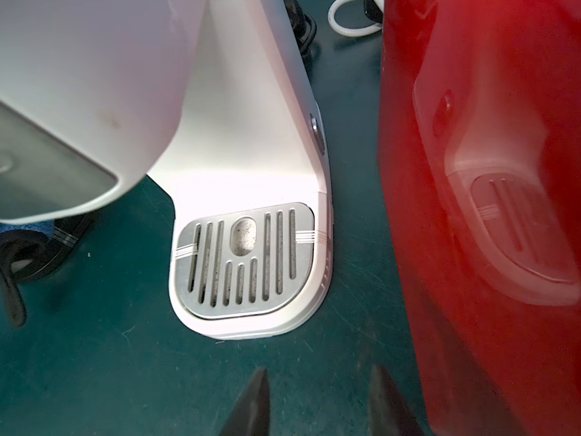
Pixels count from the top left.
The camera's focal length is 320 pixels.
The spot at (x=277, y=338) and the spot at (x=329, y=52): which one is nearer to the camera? spot at (x=277, y=338)
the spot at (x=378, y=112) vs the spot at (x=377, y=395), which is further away spot at (x=378, y=112)
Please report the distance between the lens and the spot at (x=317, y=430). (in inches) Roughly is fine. 7
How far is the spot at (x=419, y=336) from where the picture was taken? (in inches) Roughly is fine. 8
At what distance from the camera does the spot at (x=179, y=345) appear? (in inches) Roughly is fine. 9
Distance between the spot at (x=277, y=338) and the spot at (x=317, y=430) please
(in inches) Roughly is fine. 2
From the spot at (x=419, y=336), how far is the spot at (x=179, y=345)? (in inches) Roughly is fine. 6
